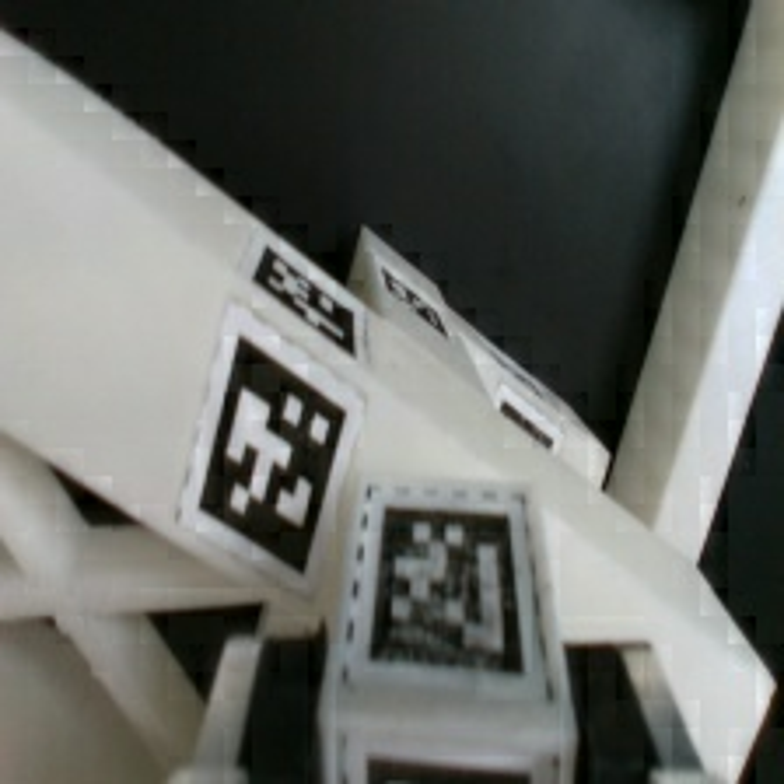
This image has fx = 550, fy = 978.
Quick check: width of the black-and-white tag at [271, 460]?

About 2.7 centimeters across.

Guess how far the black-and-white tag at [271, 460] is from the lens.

Roughly 10.6 centimeters from the viewpoint.

